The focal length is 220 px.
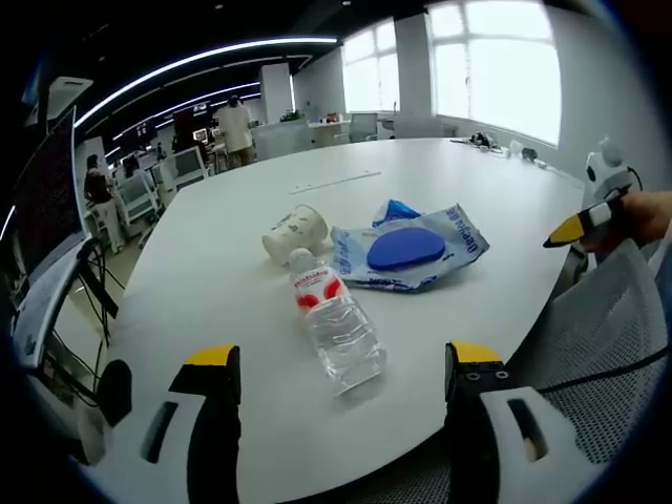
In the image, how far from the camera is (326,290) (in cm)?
20.4

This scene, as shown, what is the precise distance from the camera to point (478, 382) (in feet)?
0.210

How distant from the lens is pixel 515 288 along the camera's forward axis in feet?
0.798

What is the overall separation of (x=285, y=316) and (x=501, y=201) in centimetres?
58.9

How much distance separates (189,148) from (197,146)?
10.5 cm

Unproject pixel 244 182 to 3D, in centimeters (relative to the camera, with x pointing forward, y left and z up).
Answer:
(73.6, 36.5, 24.9)

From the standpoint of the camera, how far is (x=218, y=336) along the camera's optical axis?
0.731 ft

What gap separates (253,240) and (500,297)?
1.364ft

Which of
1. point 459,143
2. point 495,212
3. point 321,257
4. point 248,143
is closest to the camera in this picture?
point 321,257

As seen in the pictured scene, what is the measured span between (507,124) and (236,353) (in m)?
2.790

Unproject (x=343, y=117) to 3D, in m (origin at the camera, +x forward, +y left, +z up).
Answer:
(4.287, -0.025, 2.937)

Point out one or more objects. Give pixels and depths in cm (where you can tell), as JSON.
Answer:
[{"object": "thin strip", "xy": [333, 183], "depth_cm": 61.2}, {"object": "clear water bottle", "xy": [332, 320]}, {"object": "white table", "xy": [210, 273], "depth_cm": 32.0}, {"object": "paper cup", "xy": [292, 232], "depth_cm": 30.4}, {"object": "mesh chair", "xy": [621, 315]}]

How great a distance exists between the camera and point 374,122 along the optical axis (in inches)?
111.62

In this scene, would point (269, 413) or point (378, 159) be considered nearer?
point (269, 413)

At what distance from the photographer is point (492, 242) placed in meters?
0.335

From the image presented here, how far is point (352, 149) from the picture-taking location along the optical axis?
3.405ft

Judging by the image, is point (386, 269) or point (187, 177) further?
point (187, 177)

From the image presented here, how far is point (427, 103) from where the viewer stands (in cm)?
239.1
